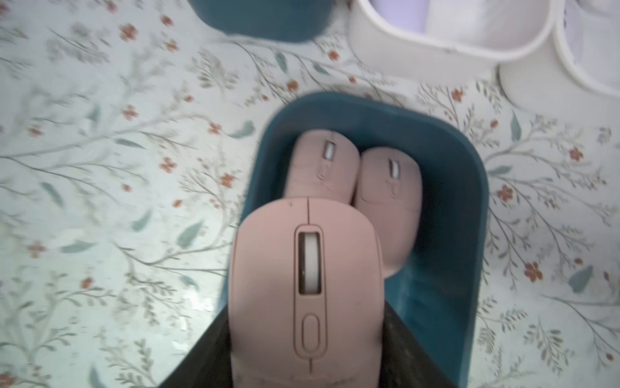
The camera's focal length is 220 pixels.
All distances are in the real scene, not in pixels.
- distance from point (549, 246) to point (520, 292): 55mm
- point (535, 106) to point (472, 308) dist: 208mm
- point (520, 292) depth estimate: 214mm
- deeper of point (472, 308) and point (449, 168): point (449, 168)
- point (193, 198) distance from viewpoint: 209mm
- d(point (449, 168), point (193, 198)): 232mm
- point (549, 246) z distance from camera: 221mm
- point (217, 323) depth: 69mm
